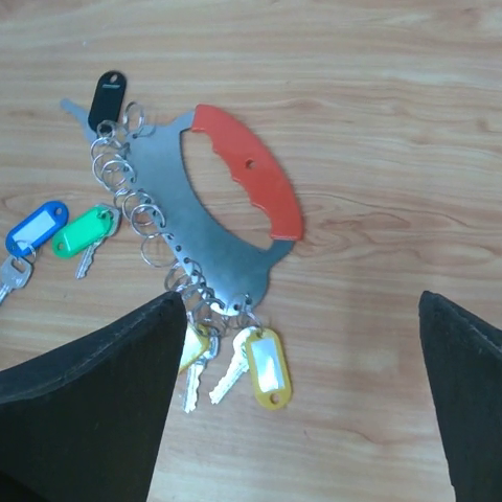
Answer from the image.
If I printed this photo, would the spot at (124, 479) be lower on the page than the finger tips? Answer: yes
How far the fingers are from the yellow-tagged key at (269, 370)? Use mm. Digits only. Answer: 134
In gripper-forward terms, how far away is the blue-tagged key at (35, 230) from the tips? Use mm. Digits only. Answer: 126
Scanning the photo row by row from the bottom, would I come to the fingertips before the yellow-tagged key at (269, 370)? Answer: no
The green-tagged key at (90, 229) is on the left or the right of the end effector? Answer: left
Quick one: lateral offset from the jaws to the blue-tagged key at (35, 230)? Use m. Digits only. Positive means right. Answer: -0.182
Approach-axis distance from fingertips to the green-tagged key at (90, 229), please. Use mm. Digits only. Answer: 122
